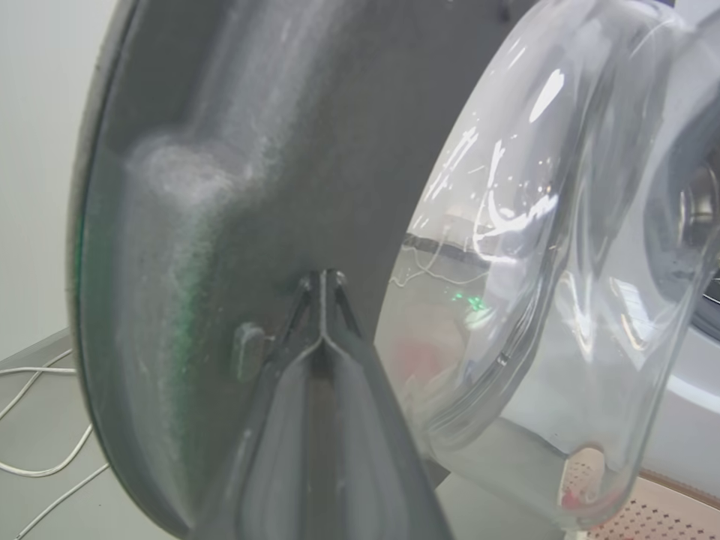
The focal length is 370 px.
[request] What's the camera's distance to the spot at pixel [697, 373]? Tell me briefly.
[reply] The depth is 18.1 inches.
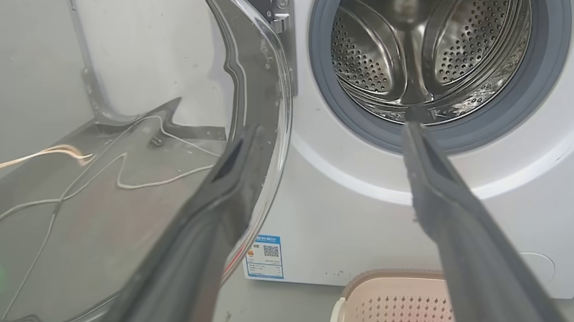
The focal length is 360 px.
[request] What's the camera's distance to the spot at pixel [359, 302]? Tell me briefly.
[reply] The depth is 22.0 inches.
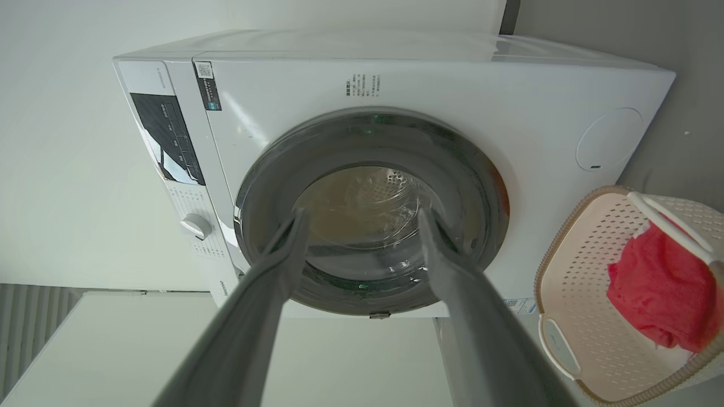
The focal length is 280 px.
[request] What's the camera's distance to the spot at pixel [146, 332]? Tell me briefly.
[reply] The depth is 52.8 inches.
